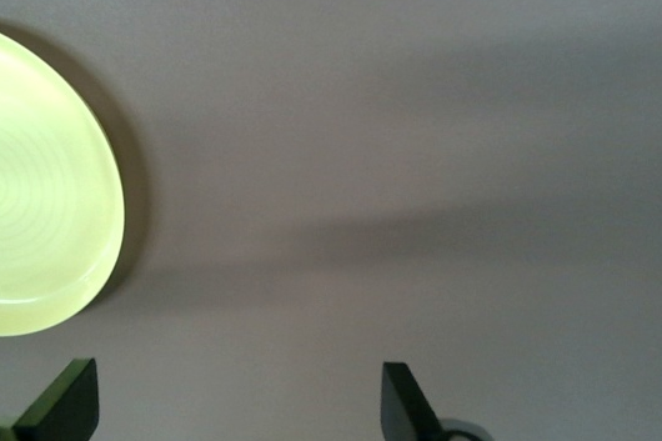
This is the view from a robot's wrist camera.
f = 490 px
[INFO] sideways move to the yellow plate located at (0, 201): left 15.0 cm
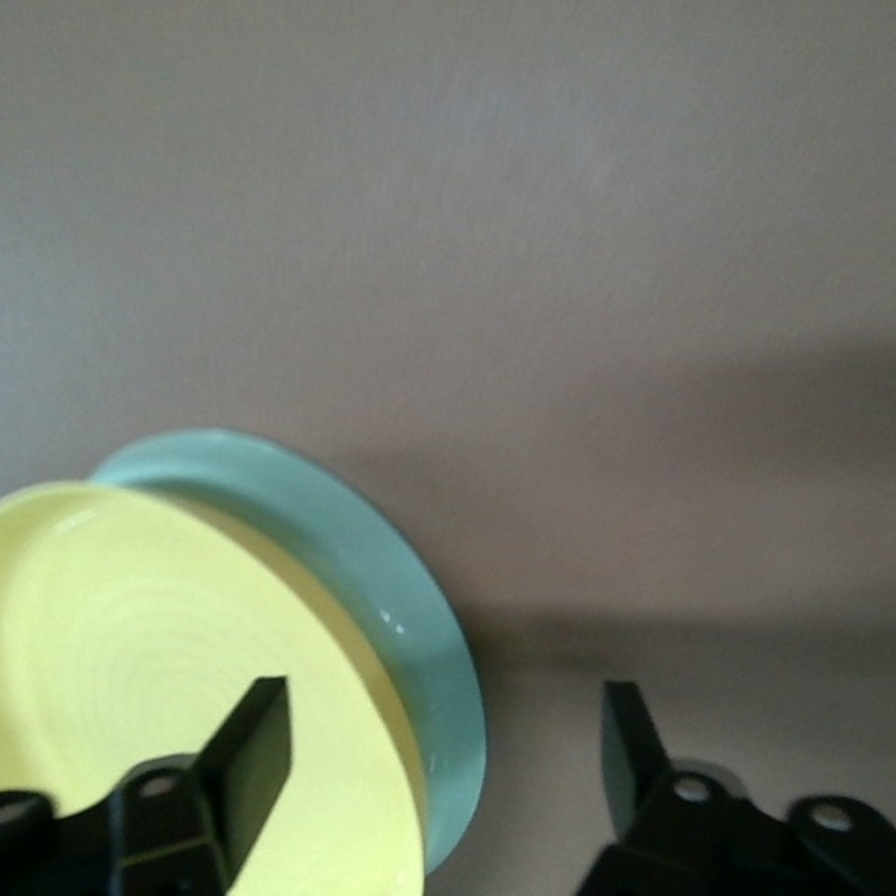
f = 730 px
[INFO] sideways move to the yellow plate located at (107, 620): left 12.9 cm
